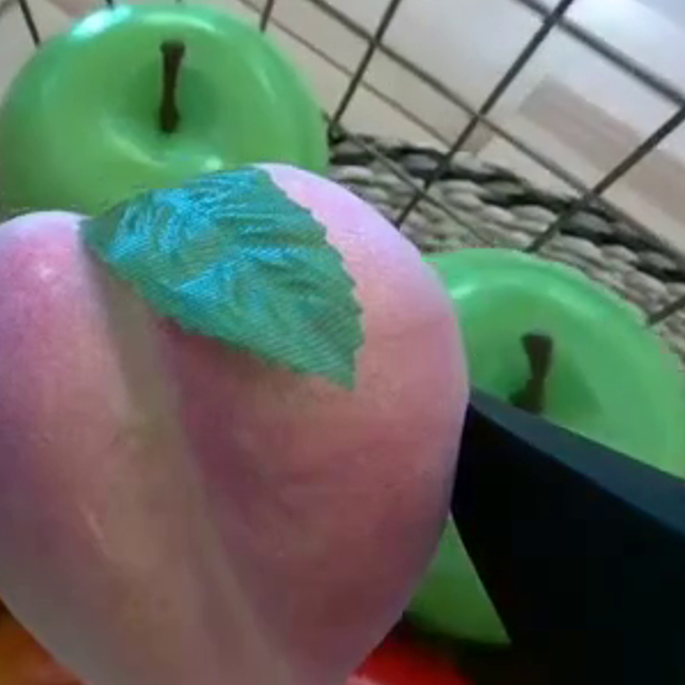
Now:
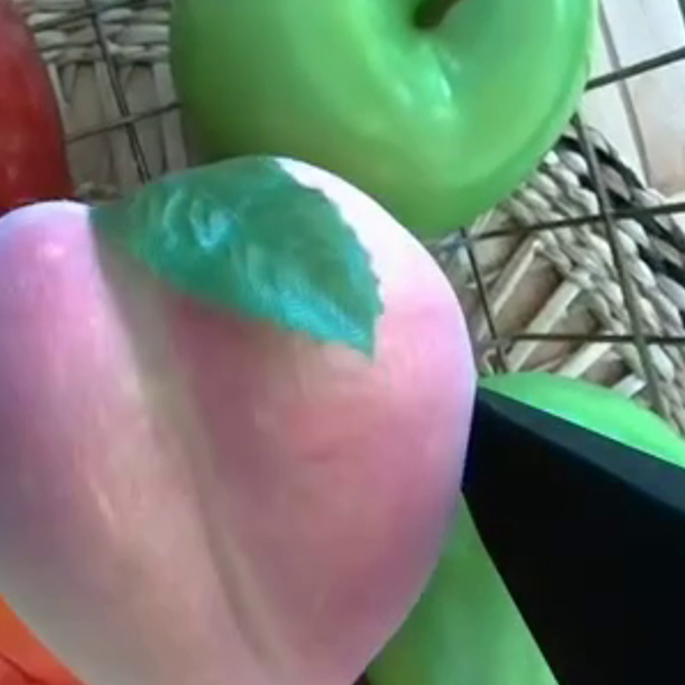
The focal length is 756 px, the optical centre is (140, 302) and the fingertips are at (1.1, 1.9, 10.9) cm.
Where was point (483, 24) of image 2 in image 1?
[214, 109]
